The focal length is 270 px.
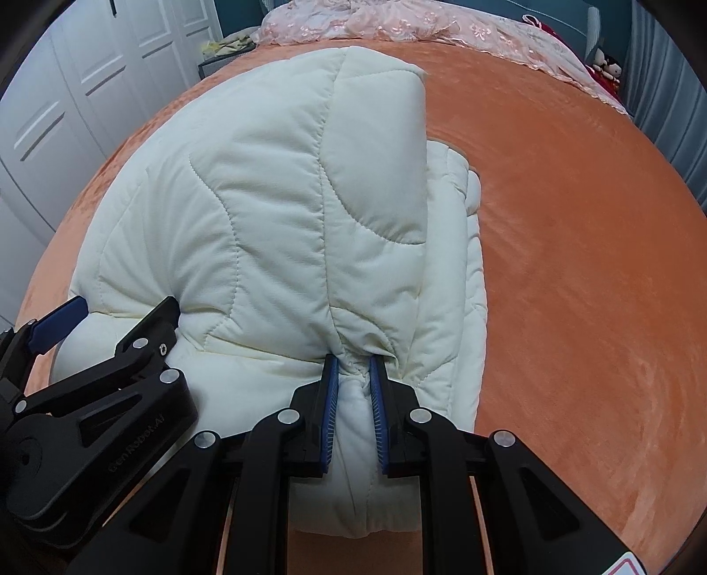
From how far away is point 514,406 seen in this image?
0.134 metres

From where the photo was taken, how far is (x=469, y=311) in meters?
0.136

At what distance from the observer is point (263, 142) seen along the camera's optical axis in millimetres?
99

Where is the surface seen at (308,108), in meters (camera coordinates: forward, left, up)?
(0.101, 0.020, 0.084)

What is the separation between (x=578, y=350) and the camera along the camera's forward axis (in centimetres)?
14.3

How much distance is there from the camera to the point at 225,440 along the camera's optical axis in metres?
0.067

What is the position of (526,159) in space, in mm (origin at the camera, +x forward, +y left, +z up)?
(246, -204, 161)

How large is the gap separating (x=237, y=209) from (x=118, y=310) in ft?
0.329

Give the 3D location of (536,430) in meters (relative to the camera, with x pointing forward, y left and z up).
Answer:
(0.125, -0.111, -0.081)

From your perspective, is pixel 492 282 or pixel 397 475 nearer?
pixel 397 475

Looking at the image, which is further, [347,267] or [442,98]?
[442,98]

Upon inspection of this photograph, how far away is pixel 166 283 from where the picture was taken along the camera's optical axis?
0.113 meters

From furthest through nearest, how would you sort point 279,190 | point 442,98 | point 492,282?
point 442,98, point 492,282, point 279,190

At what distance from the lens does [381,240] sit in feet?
0.357

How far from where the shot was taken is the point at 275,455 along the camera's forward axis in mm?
60

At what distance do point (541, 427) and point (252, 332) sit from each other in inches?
6.71

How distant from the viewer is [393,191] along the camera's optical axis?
0.109m

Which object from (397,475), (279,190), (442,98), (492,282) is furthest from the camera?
(442,98)

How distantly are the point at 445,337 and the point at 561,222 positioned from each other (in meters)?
0.195

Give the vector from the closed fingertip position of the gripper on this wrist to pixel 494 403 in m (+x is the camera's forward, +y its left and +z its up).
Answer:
(0.007, -0.081, -0.026)

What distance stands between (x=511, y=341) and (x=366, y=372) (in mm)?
105

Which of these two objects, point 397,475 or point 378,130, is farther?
point 378,130

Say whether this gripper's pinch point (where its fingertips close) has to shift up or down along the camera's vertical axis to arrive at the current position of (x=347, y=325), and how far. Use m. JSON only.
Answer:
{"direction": "up", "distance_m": 0.026}

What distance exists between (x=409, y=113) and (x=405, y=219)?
0.059 metres

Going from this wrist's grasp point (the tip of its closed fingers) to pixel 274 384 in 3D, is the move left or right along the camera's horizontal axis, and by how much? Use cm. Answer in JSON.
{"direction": "left", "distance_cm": 3.2}

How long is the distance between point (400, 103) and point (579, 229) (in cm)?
21.4

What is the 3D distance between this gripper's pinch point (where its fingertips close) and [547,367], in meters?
0.126
